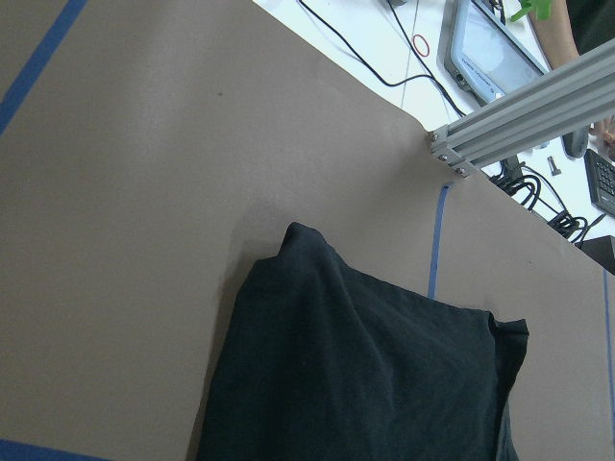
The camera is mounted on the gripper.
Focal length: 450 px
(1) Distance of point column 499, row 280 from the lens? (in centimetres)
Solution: I'd say 54.9 cm.
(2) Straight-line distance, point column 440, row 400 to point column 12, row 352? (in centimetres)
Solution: That's roughly 35.6 cm.
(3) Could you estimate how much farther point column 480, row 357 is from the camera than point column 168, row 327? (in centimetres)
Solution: Point column 480, row 357 is farther by 18.1 cm.
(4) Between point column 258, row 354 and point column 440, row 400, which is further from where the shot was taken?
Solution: It would be point column 440, row 400.
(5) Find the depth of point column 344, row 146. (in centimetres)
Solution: Maybe 44.9 cm.
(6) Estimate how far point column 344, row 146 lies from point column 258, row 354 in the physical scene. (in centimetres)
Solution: Estimated: 22.5 cm.
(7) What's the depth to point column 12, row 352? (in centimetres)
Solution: Around 25.2 cm.
